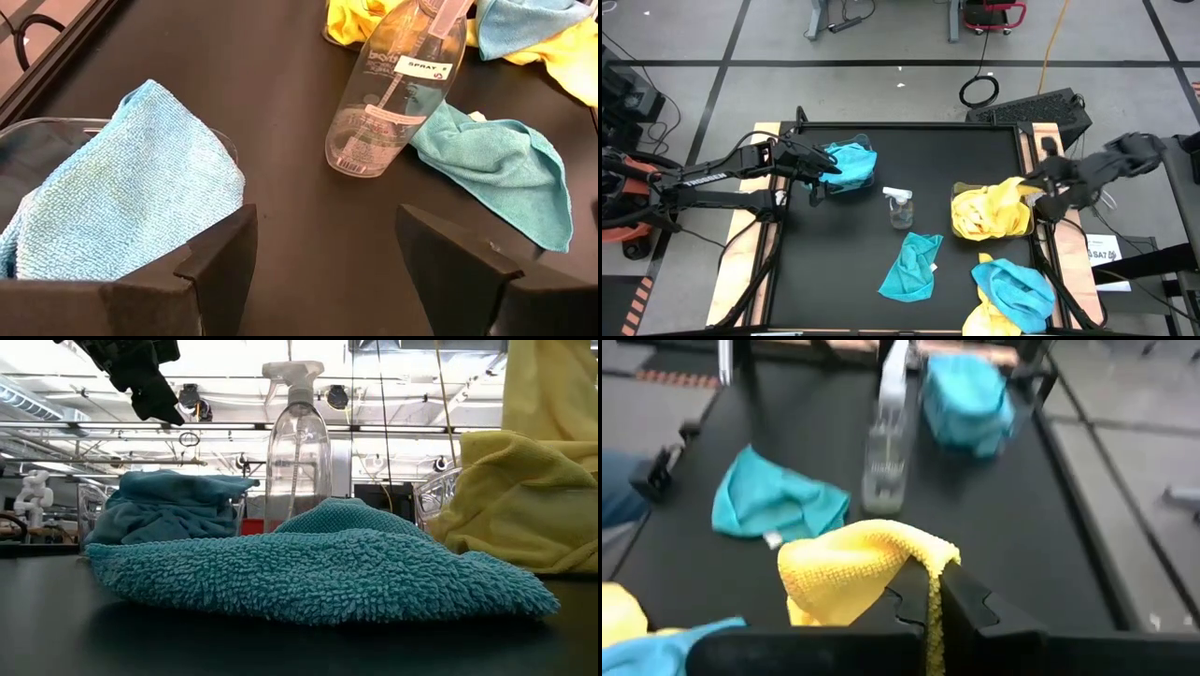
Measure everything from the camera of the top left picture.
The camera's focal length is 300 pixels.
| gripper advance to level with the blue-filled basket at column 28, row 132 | 20.8cm |
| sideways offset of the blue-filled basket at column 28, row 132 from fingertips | left: 29.4cm |
